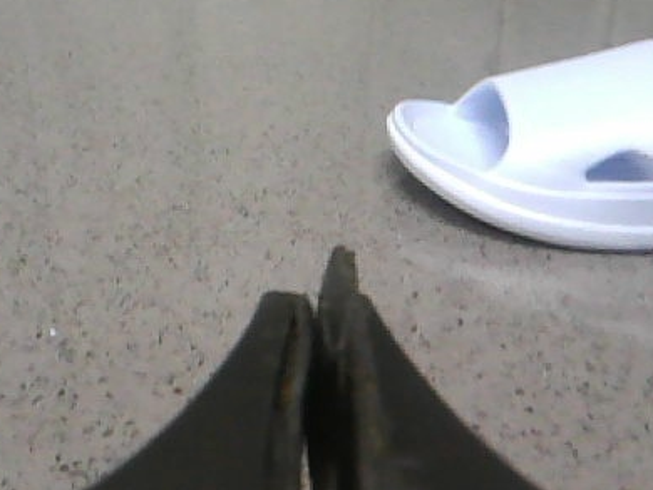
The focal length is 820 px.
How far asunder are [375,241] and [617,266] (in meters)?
0.092

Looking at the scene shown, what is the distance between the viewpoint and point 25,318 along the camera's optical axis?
27.1 centimetres

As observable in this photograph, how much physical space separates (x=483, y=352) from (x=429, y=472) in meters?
0.196

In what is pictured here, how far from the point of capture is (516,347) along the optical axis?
26.8cm

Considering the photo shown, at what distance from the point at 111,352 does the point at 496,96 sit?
0.212 meters

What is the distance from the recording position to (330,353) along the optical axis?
10.4cm

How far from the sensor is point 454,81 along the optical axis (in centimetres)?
50.5

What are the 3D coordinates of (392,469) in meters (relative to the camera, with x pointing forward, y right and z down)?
(0.073, 0.006, 0.019)

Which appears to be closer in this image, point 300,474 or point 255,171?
point 300,474

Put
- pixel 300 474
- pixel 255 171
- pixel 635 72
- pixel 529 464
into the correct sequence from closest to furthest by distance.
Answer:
pixel 300 474
pixel 529 464
pixel 635 72
pixel 255 171

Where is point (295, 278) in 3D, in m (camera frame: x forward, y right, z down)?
(0.299, -0.011, 0.012)

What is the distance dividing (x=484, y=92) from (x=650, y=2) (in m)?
0.424

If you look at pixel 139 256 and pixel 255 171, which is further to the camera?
pixel 255 171

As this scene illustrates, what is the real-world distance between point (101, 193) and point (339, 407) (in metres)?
0.277

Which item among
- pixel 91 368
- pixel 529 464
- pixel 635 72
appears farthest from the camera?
pixel 635 72

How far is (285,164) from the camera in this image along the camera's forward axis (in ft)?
1.262

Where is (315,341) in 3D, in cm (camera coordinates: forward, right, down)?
(11.2, -0.1, 1.3)

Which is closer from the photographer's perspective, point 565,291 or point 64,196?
point 565,291

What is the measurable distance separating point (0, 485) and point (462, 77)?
1.253 feet

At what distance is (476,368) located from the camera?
257 mm

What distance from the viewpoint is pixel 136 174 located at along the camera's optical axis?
1.205ft

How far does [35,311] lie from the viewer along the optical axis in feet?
0.901

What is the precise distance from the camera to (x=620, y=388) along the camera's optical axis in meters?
0.252
